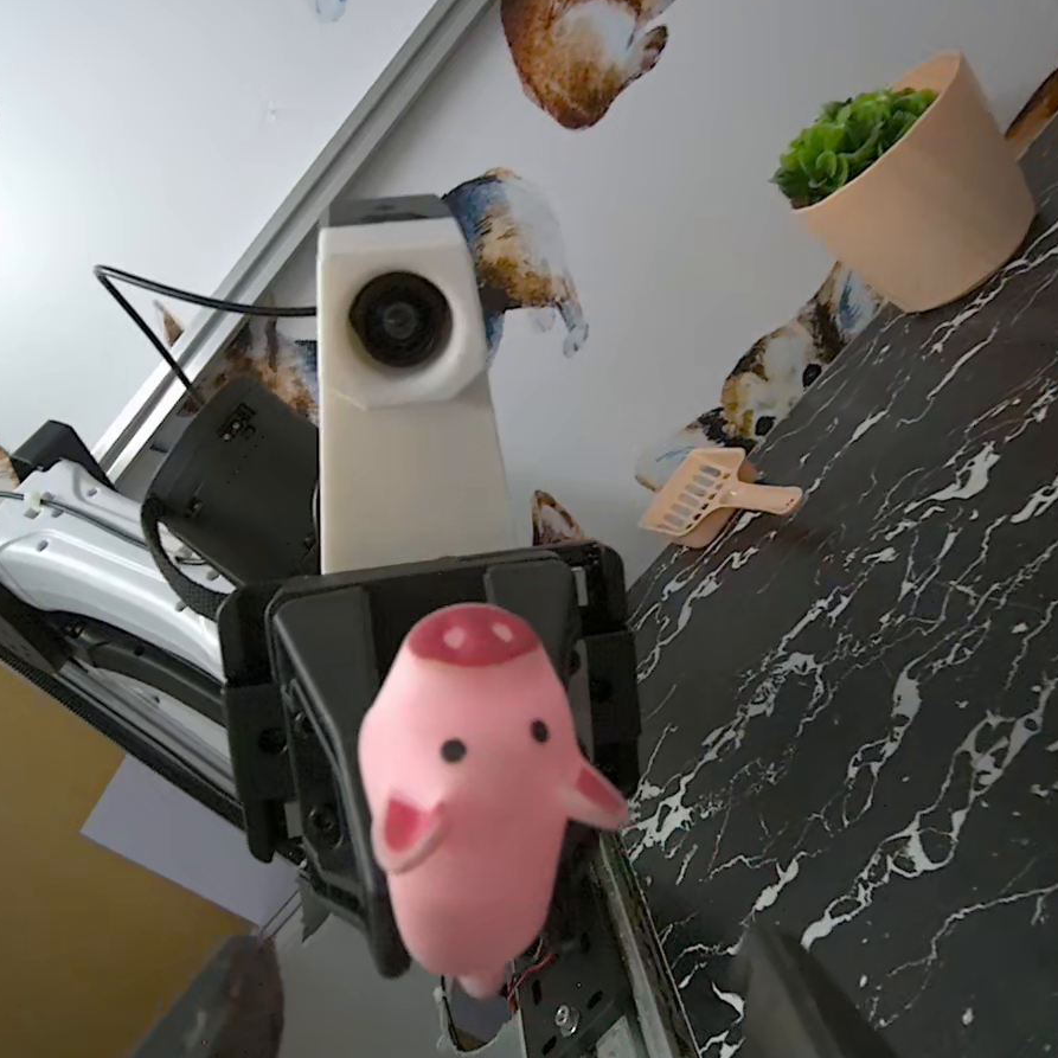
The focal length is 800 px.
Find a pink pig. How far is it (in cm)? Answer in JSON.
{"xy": [467, 915], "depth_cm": 9.0}
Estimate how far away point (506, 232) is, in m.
0.691
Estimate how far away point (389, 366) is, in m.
0.160
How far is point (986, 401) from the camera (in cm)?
48.3
